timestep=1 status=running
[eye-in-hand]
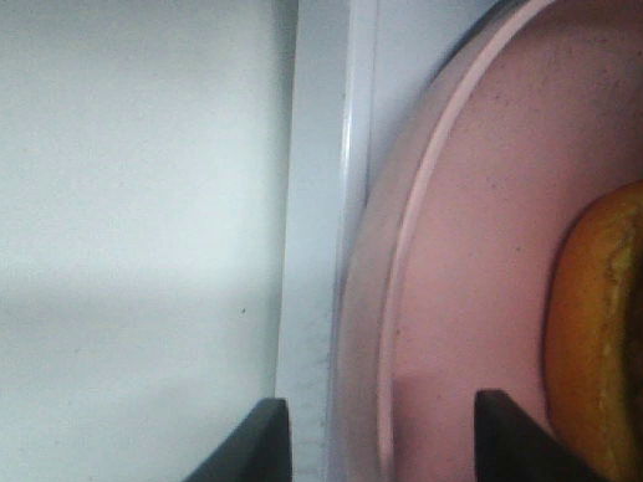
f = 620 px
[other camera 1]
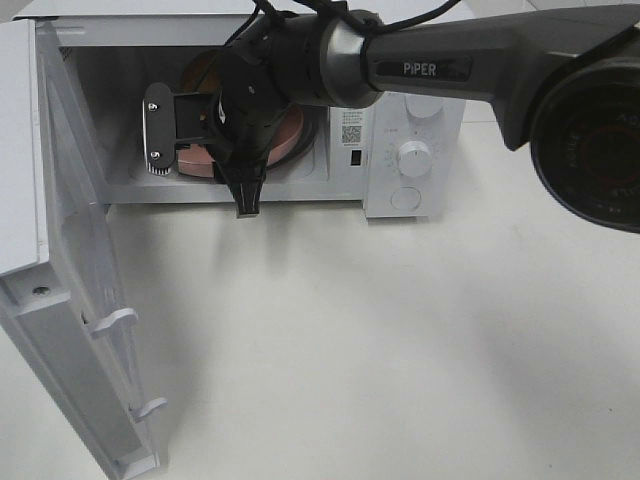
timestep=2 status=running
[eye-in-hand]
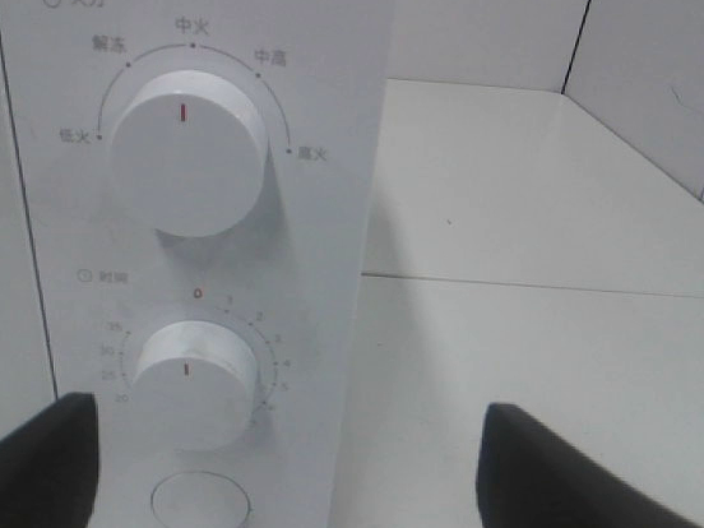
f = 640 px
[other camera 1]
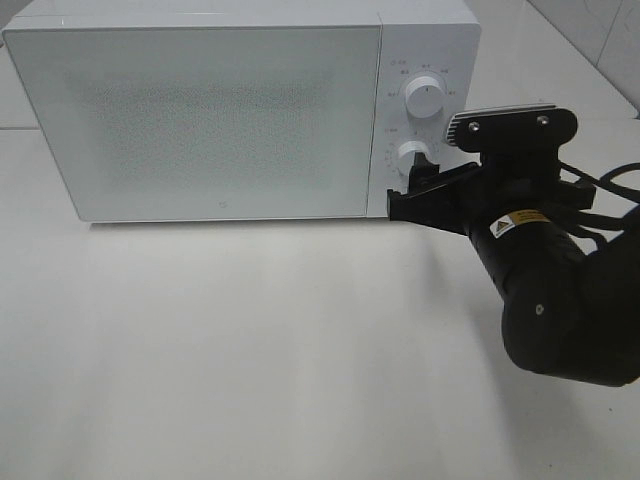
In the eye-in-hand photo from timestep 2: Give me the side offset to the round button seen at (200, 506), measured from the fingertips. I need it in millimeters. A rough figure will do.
Left: 33 millimeters.
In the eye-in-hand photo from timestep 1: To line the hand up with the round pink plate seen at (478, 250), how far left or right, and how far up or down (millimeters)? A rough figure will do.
Right: 31 millimeters, up: 13 millimeters.
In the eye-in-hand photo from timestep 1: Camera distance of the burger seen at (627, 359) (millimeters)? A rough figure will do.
180 millimeters.
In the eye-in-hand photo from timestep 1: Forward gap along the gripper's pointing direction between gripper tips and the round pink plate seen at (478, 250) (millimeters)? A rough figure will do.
73 millimeters.
